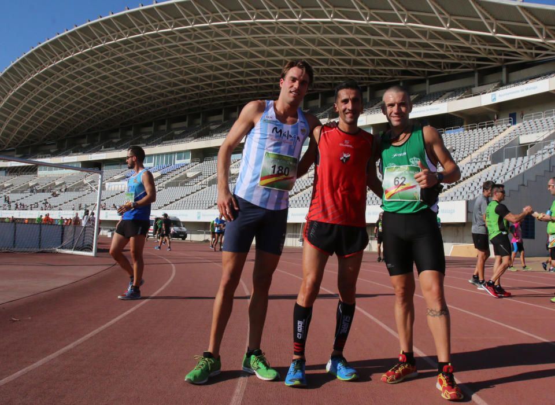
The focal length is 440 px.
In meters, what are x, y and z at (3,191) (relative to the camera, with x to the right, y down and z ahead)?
(-36.08, -1.41, 57.31)

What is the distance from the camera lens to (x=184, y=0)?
102 feet

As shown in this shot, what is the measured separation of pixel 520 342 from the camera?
4074mm

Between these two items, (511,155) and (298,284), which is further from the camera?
(511,155)

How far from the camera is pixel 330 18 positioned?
28953mm

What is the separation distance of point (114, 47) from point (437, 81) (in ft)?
95.5

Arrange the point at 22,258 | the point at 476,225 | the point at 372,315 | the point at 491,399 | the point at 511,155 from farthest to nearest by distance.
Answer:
the point at 511,155, the point at 22,258, the point at 476,225, the point at 372,315, the point at 491,399

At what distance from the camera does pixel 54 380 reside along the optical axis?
2.72 meters

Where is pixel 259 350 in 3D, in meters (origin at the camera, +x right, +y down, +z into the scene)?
(-0.12, 1.04, 3.05)

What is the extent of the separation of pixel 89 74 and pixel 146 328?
45.2m

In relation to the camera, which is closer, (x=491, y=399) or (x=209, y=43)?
(x=491, y=399)

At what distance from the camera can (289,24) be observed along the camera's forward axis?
1220 inches

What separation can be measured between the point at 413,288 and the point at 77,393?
2.29m

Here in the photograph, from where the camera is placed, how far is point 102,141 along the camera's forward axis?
63.9 meters

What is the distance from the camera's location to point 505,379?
9.81ft

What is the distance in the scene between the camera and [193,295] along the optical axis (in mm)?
6680

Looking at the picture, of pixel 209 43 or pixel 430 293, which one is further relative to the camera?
pixel 209 43

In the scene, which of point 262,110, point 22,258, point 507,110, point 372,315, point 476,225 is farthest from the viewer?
point 507,110

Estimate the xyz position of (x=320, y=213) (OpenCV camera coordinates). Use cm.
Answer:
(30, 7, 303)

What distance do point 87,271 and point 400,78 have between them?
124 feet

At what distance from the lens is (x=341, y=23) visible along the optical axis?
29.9 m

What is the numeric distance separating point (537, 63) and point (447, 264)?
26.8 metres

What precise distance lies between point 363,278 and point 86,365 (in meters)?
7.67
